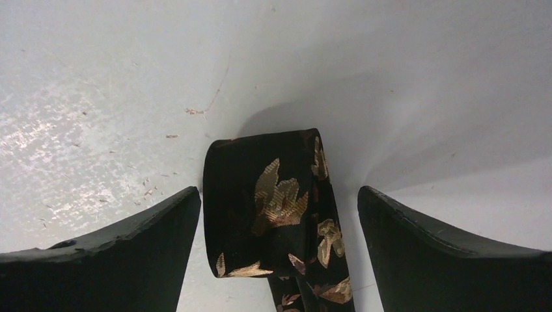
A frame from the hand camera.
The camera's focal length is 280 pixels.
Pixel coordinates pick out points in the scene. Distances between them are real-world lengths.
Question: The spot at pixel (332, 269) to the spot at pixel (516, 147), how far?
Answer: roughly 114 millimetres

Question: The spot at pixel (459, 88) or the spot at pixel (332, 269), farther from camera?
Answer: the spot at pixel (332, 269)

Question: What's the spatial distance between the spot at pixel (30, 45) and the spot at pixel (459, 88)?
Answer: roughly 187 millimetres

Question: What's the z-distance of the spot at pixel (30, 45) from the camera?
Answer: roughly 119 millimetres

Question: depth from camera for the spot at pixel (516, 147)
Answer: roughly 135 millimetres

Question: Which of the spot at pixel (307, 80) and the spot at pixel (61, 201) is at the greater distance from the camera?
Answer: the spot at pixel (61, 201)

